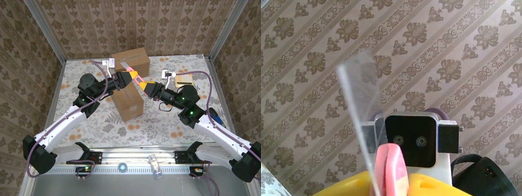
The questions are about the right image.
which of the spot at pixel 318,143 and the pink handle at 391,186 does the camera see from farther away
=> The spot at pixel 318,143 is further away.
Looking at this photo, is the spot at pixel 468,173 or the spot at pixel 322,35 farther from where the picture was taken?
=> The spot at pixel 322,35, by depth.
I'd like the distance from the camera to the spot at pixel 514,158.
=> Close to 69.8 cm.
